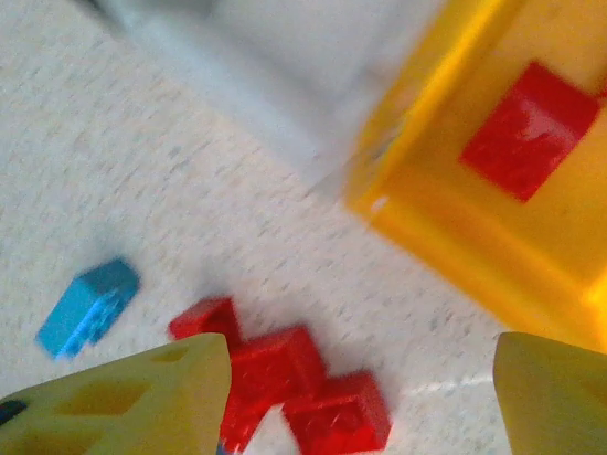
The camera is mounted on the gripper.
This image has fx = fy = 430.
In the picture, is moving to the blue brick at (99, 294) from the centre a move towards or away from the left edge? -> towards
If the camera had to dodge the blue brick at (99, 294), which way should it dodge, right or left? -> right
